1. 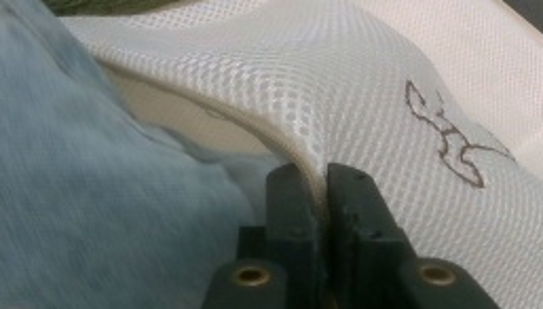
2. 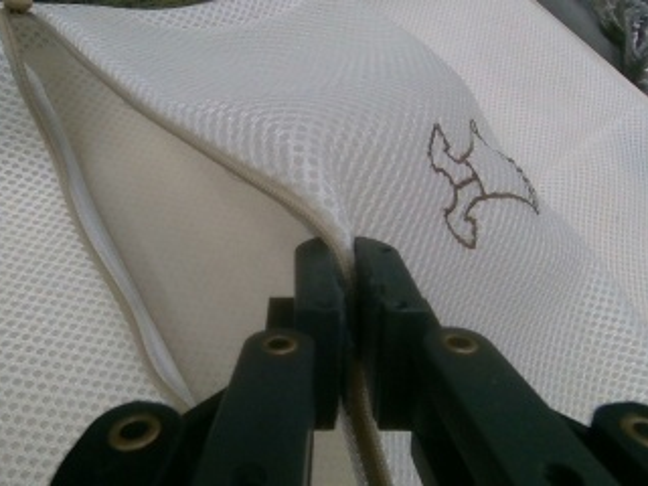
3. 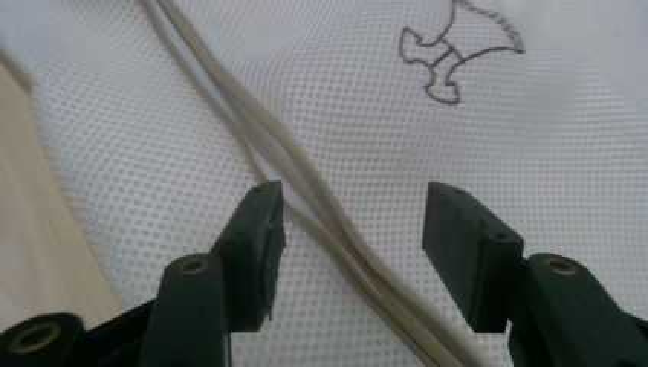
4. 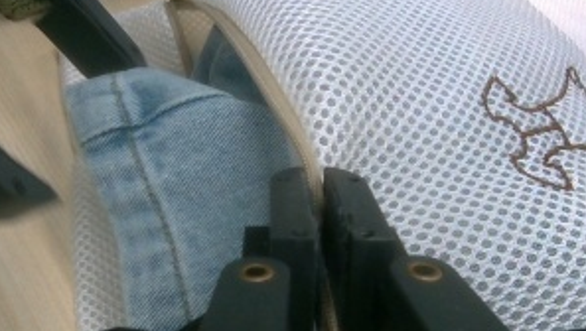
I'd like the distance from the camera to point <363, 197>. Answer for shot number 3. It's roughly 0.150 m from the lens.
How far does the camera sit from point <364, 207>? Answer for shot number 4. About 0.088 m.
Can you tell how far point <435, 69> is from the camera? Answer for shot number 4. It's about 0.162 m away.
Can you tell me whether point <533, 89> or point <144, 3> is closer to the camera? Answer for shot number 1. The closer one is point <144, 3>.
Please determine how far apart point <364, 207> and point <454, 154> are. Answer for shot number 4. About 0.064 m apart.
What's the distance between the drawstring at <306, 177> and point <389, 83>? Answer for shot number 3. Estimated: 0.063 m.
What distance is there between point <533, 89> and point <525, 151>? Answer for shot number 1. It comes to 0.067 m.
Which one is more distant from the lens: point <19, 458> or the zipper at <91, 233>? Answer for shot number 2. The zipper at <91, 233> is farther.
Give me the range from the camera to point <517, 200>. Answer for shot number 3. I'd say 0.166 m.
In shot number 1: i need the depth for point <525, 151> About 0.324 m.
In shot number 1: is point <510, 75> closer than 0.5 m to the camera yes
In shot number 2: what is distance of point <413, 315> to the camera Around 0.078 m.
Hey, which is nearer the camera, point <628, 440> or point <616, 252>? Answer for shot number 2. That's point <628, 440>.
